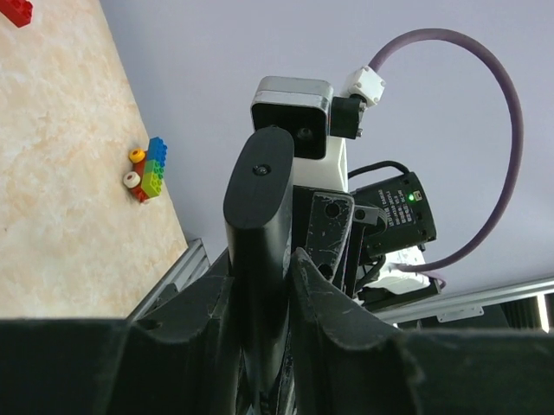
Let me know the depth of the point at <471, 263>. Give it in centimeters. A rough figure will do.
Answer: About 86 cm.
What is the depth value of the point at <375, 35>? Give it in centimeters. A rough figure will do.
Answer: About 75 cm.
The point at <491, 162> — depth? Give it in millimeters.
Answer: About 796 mm.
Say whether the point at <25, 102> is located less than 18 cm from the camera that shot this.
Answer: No.
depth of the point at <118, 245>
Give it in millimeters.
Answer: About 575 mm.
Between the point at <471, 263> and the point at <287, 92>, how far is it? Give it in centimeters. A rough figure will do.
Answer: About 81 cm.
